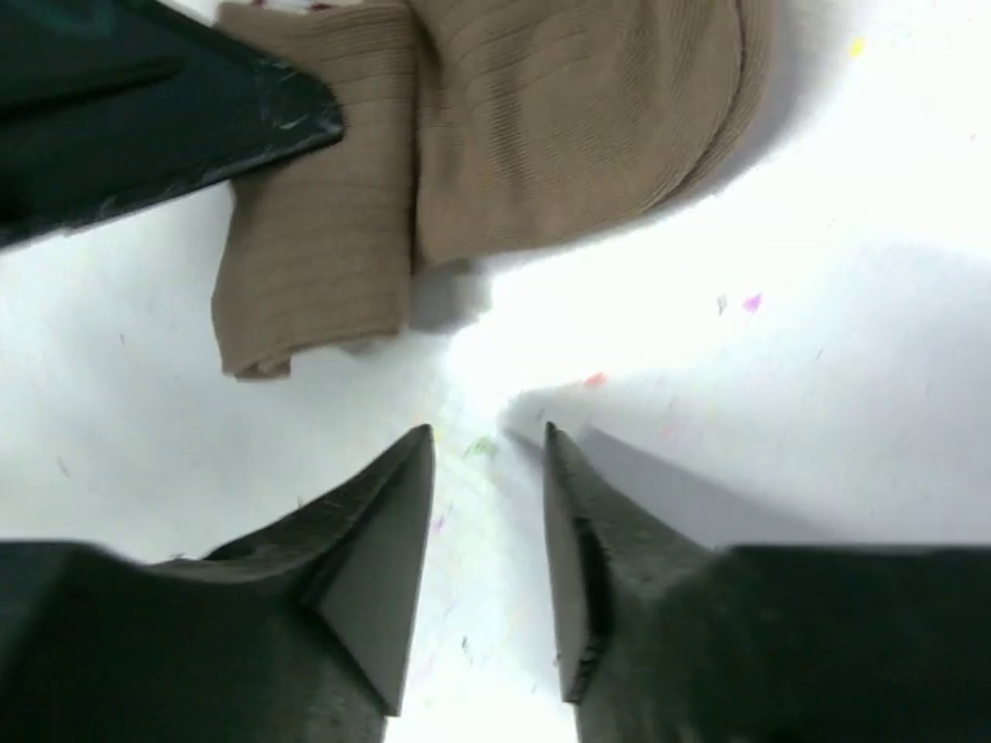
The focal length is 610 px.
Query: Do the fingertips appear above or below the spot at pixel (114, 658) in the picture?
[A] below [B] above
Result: [B] above
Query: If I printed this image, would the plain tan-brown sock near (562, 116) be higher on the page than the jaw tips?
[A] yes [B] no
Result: [A] yes
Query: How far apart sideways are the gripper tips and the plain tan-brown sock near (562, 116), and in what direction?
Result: right 17 mm
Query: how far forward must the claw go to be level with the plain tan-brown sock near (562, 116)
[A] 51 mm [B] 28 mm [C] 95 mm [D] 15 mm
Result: [A] 51 mm
